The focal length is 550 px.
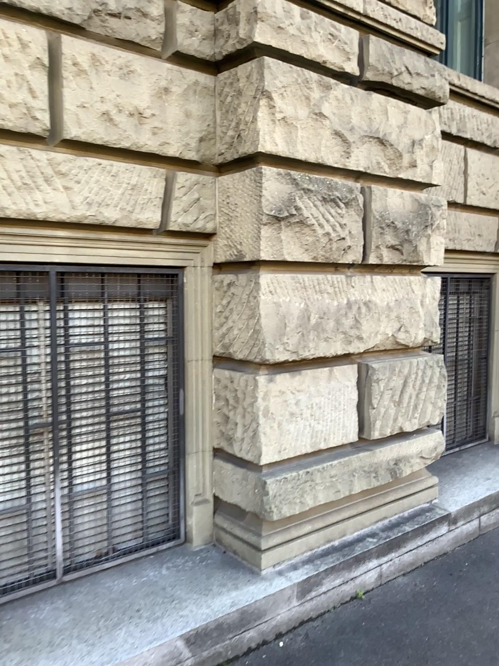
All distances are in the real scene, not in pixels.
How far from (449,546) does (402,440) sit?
83cm

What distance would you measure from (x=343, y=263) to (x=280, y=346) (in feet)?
1.99

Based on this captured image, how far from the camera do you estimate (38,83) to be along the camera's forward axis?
2.32 meters

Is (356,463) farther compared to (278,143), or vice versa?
(356,463)

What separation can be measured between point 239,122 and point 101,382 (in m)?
1.48

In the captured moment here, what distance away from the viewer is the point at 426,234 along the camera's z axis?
3414 millimetres

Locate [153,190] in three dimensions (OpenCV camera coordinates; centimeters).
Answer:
(-46, -66, 268)

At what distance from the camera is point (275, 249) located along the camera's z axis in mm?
2713

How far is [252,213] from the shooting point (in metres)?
2.63

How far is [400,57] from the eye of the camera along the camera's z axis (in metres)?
3.27

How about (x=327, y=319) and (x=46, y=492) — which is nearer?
(x=46, y=492)

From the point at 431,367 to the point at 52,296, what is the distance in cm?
232

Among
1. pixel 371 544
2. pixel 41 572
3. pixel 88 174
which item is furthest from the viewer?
pixel 371 544

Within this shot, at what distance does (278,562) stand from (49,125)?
92.8 inches

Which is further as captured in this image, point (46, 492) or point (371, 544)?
point (371, 544)

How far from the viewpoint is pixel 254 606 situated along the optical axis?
8.41 ft

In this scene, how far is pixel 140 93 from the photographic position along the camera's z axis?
261cm

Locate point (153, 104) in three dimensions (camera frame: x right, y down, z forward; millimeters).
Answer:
(-457, -1063, 2650)

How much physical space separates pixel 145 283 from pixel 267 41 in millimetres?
1352

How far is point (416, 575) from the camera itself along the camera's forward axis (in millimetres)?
3279

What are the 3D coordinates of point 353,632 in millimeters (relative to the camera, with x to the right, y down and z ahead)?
(517, 1506, 2715)

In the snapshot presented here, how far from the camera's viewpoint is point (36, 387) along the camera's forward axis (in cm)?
261

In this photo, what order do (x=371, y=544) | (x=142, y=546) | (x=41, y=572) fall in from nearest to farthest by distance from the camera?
(x=41, y=572) → (x=142, y=546) → (x=371, y=544)
